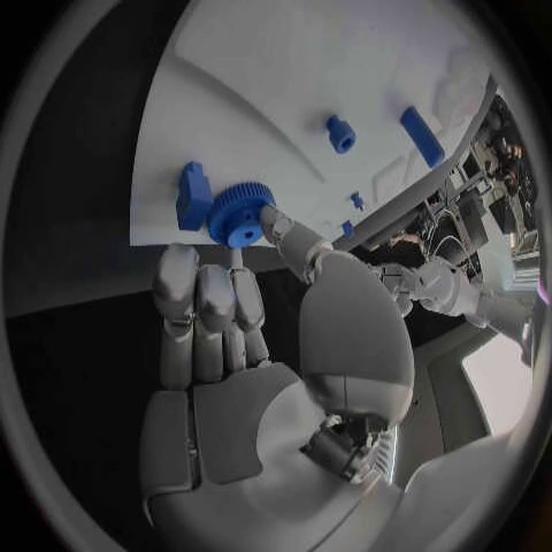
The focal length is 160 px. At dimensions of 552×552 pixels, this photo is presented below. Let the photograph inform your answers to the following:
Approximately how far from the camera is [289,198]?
14.2 cm

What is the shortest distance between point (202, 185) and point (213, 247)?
105 mm

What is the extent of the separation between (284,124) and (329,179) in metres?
0.09

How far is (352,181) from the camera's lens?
0.496ft

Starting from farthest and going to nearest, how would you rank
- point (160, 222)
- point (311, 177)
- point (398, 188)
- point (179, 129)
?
1. point (398, 188)
2. point (311, 177)
3. point (160, 222)
4. point (179, 129)

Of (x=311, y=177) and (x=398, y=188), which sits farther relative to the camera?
(x=398, y=188)

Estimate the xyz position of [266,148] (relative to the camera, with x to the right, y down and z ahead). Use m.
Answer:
(-0.003, -0.063, 0.084)

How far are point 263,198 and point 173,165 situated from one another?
0.217 ft

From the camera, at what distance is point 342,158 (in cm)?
10.1

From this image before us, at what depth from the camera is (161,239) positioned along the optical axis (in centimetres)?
10.9

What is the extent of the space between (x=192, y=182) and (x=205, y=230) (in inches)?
2.67

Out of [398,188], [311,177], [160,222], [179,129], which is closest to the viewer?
[179,129]

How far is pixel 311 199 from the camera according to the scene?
159 millimetres

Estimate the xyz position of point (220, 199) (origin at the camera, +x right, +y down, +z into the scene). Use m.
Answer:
(-0.038, -0.045, 0.105)

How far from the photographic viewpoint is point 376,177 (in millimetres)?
158

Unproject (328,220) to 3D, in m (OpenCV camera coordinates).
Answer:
(0.091, -0.071, 0.231)

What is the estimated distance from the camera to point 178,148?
0.06m

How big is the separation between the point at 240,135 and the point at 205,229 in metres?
0.08

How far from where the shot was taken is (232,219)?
0.364 feet

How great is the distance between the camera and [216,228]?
0.12 meters

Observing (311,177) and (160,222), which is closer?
(160,222)

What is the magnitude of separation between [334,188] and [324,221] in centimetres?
8.1

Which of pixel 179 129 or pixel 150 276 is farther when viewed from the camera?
pixel 150 276
